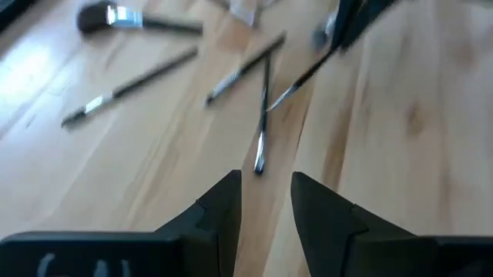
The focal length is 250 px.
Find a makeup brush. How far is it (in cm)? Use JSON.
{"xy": [102, 15], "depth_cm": 29.8}
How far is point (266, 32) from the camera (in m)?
0.312
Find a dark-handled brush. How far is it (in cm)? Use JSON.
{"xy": [122, 91], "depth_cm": 25.8}
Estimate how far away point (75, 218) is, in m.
0.202
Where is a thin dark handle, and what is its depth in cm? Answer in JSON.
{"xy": [168, 66], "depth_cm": 27.9}
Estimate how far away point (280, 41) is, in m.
0.306
